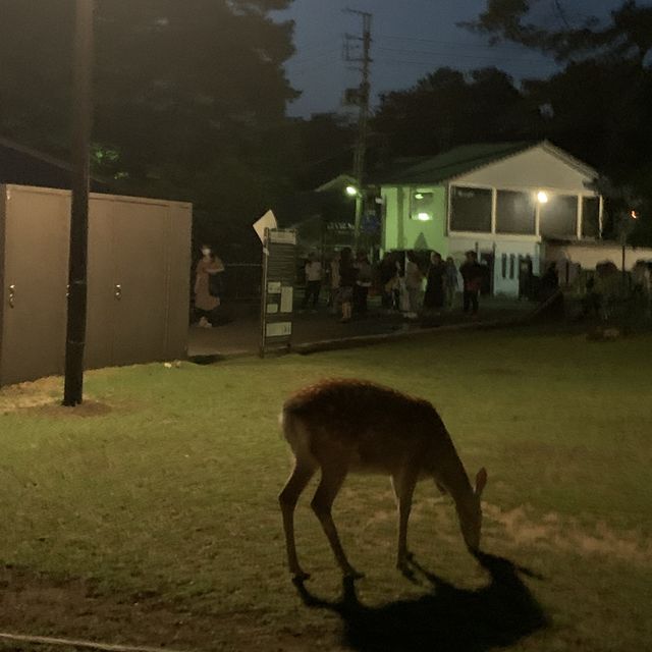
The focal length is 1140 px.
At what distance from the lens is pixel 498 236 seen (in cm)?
4316

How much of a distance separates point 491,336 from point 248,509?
15330 mm

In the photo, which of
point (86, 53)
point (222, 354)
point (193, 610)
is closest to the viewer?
point (193, 610)

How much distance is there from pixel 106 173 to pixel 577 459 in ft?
81.1

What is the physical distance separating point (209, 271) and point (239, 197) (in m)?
12.8

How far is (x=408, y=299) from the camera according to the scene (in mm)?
27906

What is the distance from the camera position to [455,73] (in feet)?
203

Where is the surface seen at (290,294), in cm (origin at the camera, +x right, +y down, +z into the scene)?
(-59, -53, 1923)

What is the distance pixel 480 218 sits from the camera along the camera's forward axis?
42.8 meters

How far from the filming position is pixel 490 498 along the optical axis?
8.76 meters

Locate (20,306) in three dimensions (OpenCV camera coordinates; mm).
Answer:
(-3811, -248, 14195)

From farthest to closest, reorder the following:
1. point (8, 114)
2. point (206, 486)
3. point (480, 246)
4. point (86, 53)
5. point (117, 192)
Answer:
point (480, 246) → point (8, 114) → point (117, 192) → point (86, 53) → point (206, 486)

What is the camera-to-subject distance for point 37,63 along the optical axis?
107ft

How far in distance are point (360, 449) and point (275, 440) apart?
432cm

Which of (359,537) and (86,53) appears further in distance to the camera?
(86,53)

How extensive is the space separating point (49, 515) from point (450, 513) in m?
2.85

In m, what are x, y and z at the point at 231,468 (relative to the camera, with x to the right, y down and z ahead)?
(-0.80, 1.21, 9.64)

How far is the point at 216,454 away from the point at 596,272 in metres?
20.6

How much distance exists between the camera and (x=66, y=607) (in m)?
6.09

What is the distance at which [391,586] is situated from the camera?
6.51m

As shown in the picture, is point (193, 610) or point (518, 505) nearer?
point (193, 610)

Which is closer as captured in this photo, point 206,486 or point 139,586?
point 139,586

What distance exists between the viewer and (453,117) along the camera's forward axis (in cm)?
6069
